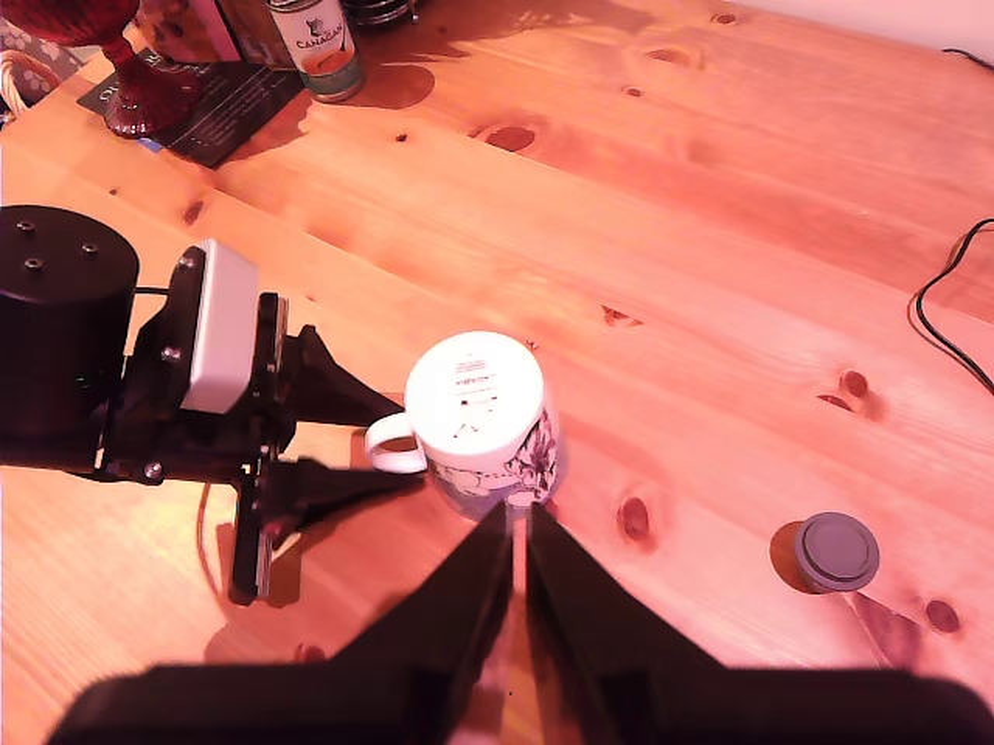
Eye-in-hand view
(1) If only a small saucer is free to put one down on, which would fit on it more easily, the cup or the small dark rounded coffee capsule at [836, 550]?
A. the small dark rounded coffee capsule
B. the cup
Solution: A
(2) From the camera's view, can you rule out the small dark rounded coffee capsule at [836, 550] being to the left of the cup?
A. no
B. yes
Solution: B
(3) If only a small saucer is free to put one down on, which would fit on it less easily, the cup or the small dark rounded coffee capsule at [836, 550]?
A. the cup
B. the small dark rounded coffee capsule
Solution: A
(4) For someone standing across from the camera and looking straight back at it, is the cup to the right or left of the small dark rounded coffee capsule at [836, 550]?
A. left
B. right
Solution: B
